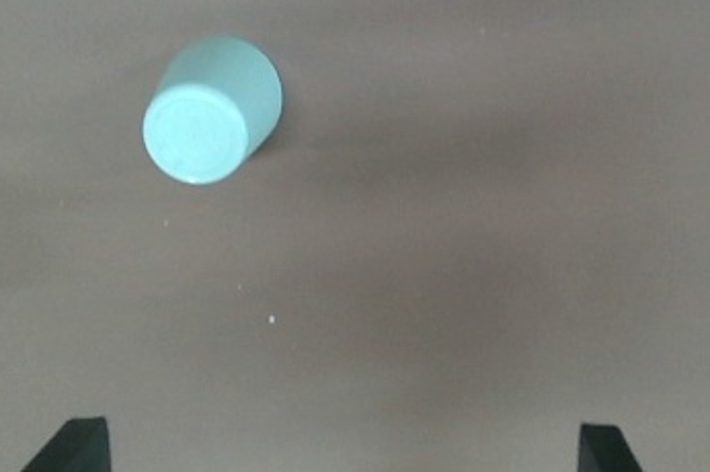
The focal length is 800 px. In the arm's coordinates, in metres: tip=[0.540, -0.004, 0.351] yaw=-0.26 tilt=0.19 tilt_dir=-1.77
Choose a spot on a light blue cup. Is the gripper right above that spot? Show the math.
Light blue cup: pixel (216, 107)
Spot straight below the gripper: (375, 77)
Error right in the image ~ -0.082 m
Error up in the image ~ 0.004 m
Image right, in the arm's axes = (cos(yaw), sin(yaw)) = (cos(-0.26), sin(-0.26)) = (0.966, -0.257)
Image up, in the arm's axes = (-sin(yaw), cos(yaw)) = (0.257, 0.966)
Move = error right * image right + error up * image up = -0.082 * (0.966, -0.257) + 0.004 * (0.257, 0.966) = (-0.078, 0.025) m
Target = tip + move = (0.540, -0.004) + (-0.078, 0.025) = (0.462, 0.021) m
Length of the move = sqrt((-0.078)**2 + 0.025**2) = 0.082 m
Lined up (within 0.02 m)? 0.082 >= 0.02, so no
